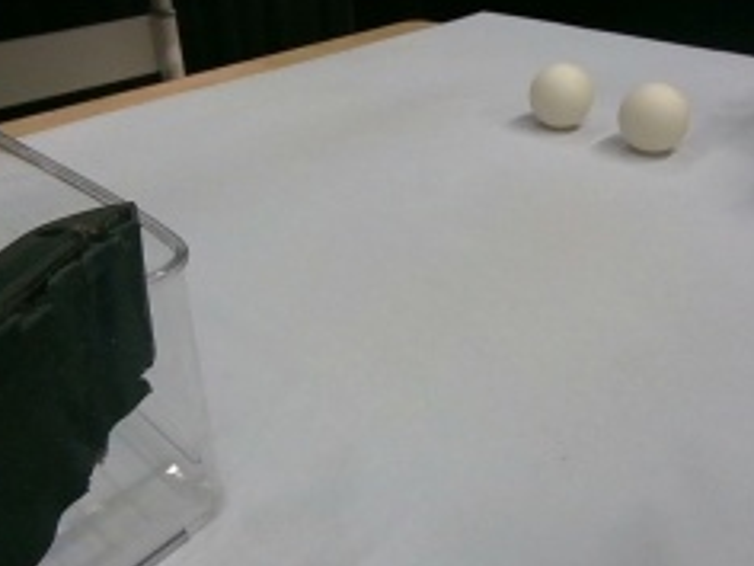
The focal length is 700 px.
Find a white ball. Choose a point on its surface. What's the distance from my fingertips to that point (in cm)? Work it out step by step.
Where the fingertips would meet: at (484, 254), depth ~ 11.4 cm
White ball: at (653, 113), depth ~ 38.7 cm
Ahead = object depth - fingertip depth = 38.7 - 11.4 = 27.3 cm
Right of the fingertips ~ 11.8 cm
Down from the fingertips ~ -6.1 cm
Total distance = sqrt(ahead**2 + right**2 + down**2) = sqrt(27.3**2 + 11.8**2 + (-6.1)**2) = 30.4 cm
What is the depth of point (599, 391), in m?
0.229
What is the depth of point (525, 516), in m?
0.187
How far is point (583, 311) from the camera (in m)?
0.269
